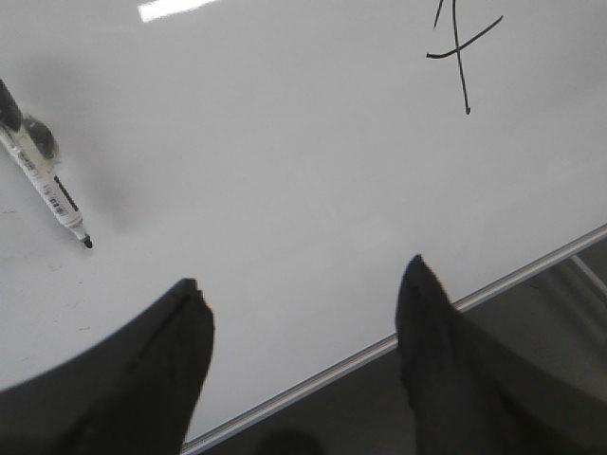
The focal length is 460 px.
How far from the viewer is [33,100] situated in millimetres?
310

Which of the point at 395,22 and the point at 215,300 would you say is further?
the point at 215,300

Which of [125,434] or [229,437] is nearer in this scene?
[125,434]

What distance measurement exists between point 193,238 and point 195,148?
0.074 metres

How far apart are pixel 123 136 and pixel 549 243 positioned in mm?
452

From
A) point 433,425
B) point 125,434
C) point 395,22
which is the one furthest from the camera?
point 395,22

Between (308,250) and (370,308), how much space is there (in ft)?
0.327

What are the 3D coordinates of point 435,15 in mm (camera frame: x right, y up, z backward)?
(109, 158, -389)

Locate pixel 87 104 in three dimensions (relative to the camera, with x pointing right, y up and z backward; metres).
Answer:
(-0.149, 0.070, -0.322)

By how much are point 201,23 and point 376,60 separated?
0.142 metres

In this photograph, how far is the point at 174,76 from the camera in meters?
0.335

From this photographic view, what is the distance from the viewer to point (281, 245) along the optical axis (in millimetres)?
409

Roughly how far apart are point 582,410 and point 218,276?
13.80 inches

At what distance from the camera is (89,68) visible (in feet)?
1.034

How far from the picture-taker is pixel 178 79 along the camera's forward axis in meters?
0.336

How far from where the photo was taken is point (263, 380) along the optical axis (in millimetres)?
452

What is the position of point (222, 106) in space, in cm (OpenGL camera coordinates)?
(-6.2, 7.6, -35.3)

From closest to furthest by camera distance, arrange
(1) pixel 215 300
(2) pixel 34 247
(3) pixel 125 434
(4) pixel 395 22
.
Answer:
(3) pixel 125 434 < (2) pixel 34 247 < (4) pixel 395 22 < (1) pixel 215 300

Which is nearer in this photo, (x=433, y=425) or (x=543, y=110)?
(x=433, y=425)

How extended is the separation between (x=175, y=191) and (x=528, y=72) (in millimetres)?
338

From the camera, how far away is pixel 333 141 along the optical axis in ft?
1.293

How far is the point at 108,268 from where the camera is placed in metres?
0.364

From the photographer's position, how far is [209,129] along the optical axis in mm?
355
